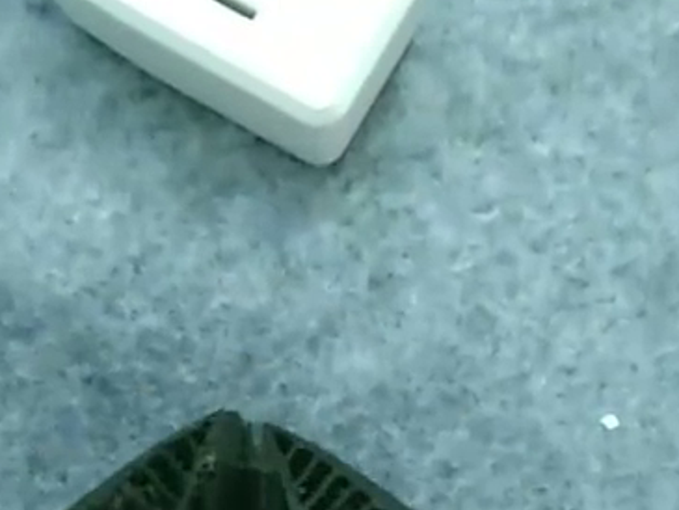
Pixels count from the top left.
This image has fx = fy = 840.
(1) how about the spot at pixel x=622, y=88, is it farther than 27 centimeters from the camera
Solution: No
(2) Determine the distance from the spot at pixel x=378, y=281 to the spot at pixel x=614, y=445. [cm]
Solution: About 4.5 centimeters
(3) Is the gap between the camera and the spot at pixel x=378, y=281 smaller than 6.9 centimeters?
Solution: No
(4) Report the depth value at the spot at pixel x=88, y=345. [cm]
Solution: About 13.1 centimeters
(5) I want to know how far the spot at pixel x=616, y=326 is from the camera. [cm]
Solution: About 13.4 centimeters
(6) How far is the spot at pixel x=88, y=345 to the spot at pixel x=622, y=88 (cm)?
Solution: About 9.5 centimeters
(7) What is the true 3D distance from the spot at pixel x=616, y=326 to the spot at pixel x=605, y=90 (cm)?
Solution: About 3.8 centimeters
